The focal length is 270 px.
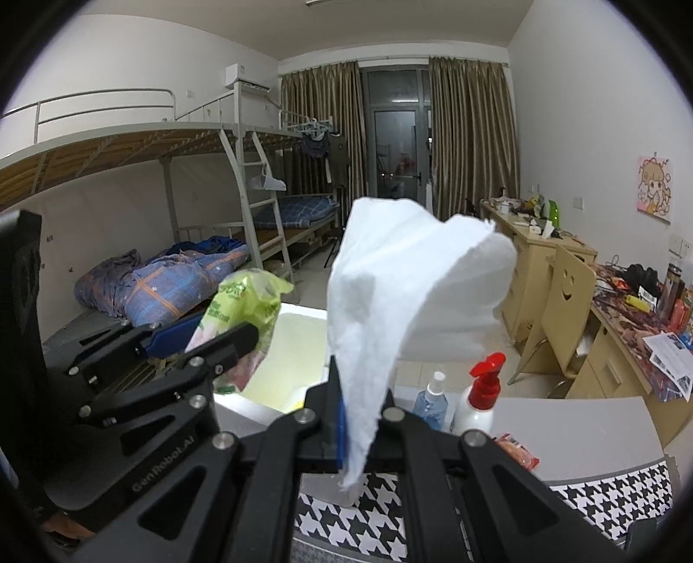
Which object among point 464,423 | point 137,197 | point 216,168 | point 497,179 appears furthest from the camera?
point 497,179

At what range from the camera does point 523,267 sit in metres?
1.444

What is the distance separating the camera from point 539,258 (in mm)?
1293

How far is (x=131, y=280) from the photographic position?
109.8 cm

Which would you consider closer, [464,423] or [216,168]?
[464,423]

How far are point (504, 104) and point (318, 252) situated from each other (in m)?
3.305

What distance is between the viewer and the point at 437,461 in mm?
56

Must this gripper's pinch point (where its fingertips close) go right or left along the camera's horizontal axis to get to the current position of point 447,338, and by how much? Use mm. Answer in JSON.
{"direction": "right", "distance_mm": 43}

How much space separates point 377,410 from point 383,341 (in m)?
0.021

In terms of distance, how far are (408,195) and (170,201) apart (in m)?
2.991

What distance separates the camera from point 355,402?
0.081 meters

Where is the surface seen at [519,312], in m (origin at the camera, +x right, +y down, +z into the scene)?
(1.136, 0.117, 1.485)

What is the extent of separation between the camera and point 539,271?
1.323 m

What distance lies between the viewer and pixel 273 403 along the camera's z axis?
0.341 m

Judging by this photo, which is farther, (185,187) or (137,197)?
(185,187)

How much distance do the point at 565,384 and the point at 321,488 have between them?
3.884 ft

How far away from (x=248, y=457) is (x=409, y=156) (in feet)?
12.635

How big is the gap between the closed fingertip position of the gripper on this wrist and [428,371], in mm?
1480

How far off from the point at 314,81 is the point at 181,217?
271.2 centimetres

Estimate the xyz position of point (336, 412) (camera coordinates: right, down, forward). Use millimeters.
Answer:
(-3, 38, 81)

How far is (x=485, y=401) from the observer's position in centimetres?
19.6

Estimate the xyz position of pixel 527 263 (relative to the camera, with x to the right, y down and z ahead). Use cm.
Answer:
(111.7, -19.8, 136.2)

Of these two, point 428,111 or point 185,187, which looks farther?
point 428,111

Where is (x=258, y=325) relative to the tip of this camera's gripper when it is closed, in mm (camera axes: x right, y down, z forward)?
(-53, -19, 20)

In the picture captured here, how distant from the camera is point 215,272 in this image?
4.954 feet

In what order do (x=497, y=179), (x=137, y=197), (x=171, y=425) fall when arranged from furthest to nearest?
(x=497, y=179) > (x=137, y=197) > (x=171, y=425)

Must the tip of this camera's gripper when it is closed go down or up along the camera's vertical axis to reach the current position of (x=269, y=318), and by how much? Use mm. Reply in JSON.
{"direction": "up", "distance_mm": 22}
